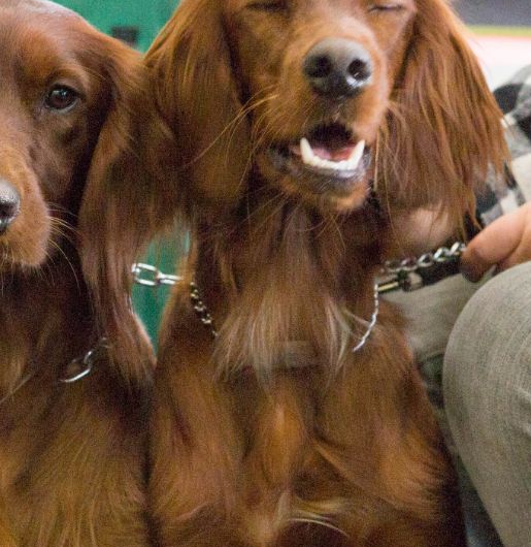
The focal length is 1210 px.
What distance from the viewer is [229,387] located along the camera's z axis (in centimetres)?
128

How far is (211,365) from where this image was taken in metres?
1.28

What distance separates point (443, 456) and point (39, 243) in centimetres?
49

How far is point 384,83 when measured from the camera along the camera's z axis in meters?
1.24

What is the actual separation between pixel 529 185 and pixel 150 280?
505 mm

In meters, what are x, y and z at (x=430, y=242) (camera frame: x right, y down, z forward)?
(0.20, -0.04, 1.48)

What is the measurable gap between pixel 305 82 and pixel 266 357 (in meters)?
0.29

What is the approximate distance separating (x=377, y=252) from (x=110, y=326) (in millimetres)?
306

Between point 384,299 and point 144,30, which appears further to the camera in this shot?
point 144,30

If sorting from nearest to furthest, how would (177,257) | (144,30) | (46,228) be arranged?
(46,228), (177,257), (144,30)

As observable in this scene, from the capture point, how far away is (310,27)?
121 cm

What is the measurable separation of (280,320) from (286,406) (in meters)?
0.09

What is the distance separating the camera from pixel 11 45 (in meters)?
1.26

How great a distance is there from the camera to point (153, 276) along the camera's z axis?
1.58 m

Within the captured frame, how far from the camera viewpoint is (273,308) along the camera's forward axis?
50.8 inches

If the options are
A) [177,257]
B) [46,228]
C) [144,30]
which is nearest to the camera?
[46,228]

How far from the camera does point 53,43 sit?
4.21ft

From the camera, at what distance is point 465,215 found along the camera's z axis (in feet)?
4.74

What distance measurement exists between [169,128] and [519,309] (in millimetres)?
433

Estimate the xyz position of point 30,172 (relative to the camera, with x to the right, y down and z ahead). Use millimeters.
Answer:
(-237, -101, 1213)

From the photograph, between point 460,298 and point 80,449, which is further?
point 460,298

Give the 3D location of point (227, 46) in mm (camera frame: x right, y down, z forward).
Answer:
(-41, -244, 1307)
